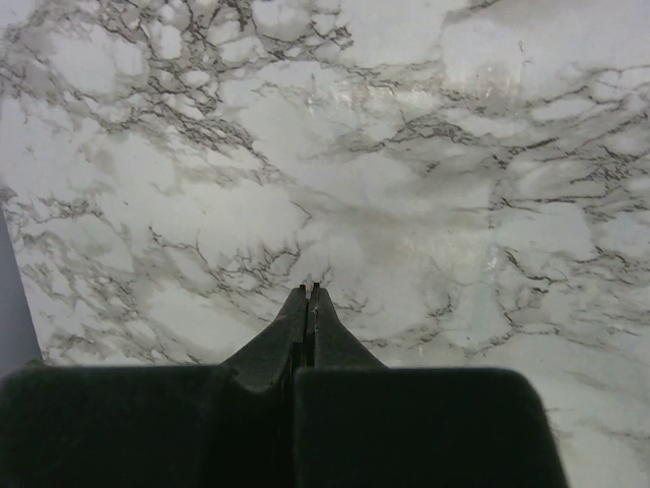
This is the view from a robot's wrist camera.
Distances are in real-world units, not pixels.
<question>How far is pixel (x=1, y=283) to pixel (x=603, y=425)?</question>
<answer>626 millimetres</answer>
<question>Estimate depth: pixel (x=371, y=156).</question>
<answer>227 millimetres</answer>
<question>Distance from camera to pixel (x=1, y=283): does it exceed 290 millimetres?</question>
<answer>yes</answer>
<question>What's the range from the camera to pixel (x=429, y=181)?</question>
<answer>216 millimetres</answer>
<question>Which of pixel (x=385, y=334) and pixel (x=548, y=300) is at the greater distance from the camera?</question>
<answer>pixel (x=385, y=334)</answer>
<question>Give me the range from the camera to pixel (x=603, y=425).</question>
<answer>210 millimetres</answer>
